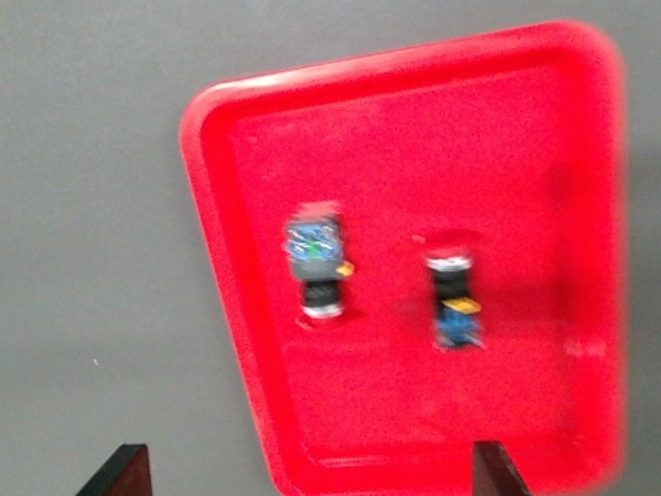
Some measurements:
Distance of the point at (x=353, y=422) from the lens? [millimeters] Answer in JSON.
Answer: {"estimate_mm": 440}
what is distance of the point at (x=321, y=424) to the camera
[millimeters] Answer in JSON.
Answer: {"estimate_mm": 444}
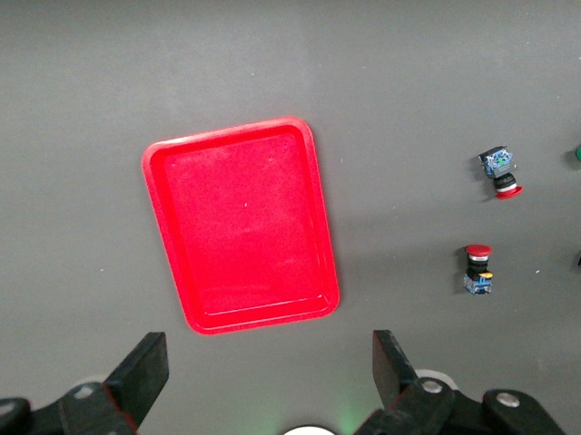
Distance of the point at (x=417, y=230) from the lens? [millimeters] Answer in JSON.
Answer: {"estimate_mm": 590}
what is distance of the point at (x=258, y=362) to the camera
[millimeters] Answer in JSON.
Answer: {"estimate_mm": 655}
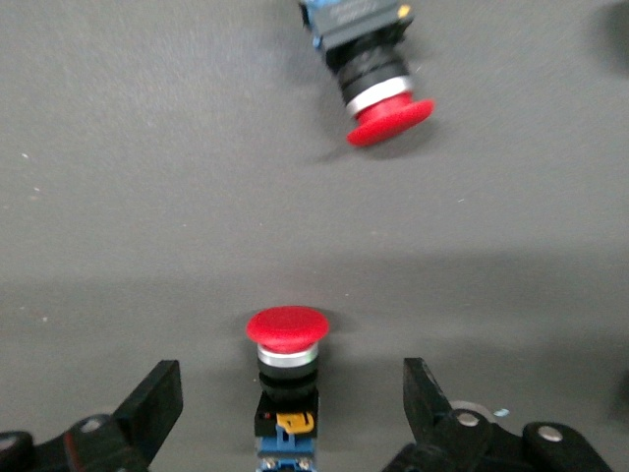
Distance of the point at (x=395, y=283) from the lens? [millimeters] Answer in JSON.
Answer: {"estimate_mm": 196}
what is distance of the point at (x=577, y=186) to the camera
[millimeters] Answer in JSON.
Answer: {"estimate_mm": 184}
